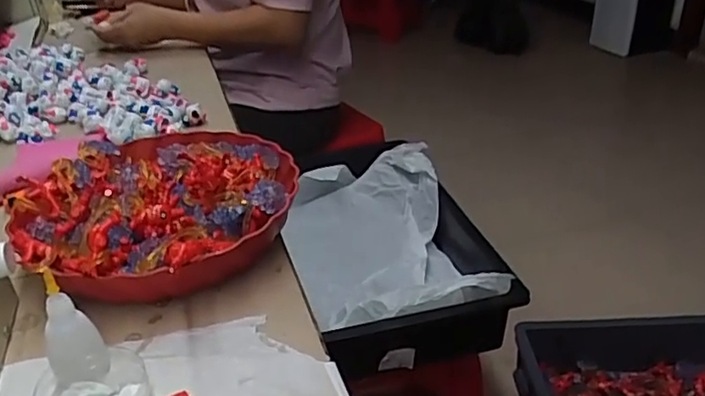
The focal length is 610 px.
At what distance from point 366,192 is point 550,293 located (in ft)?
3.296

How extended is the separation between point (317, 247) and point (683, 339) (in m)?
0.699

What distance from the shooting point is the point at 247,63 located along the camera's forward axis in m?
1.108

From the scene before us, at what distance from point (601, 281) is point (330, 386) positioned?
5.257 feet

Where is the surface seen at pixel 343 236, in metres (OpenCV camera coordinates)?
(-0.015, 0.059, 0.932)

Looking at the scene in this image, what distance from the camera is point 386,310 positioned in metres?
0.649

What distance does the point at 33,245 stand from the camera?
0.446 m

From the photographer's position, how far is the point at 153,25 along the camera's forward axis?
1.078 m

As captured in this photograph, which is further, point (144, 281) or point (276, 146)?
point (276, 146)

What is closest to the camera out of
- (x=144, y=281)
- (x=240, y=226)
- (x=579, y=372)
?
(x=144, y=281)

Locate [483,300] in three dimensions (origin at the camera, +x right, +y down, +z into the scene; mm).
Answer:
(143, 113, 669)

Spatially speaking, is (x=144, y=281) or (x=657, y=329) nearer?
(x=144, y=281)

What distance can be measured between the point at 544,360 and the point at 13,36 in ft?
3.779

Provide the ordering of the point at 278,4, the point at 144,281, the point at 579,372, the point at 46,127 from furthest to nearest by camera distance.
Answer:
the point at 579,372 → the point at 278,4 → the point at 46,127 → the point at 144,281

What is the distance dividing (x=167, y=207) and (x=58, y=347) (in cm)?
13.8

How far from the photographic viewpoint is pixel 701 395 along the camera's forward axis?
1.044 metres

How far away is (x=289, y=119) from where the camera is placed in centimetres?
117.8

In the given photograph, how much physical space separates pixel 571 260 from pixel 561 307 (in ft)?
0.466

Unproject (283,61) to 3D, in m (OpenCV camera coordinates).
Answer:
(-0.126, -0.249, 1.106)

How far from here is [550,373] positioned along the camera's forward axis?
43.90 inches

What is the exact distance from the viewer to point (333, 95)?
1240 millimetres

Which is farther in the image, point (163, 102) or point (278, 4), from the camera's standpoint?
point (278, 4)

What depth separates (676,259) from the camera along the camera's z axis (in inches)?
73.42
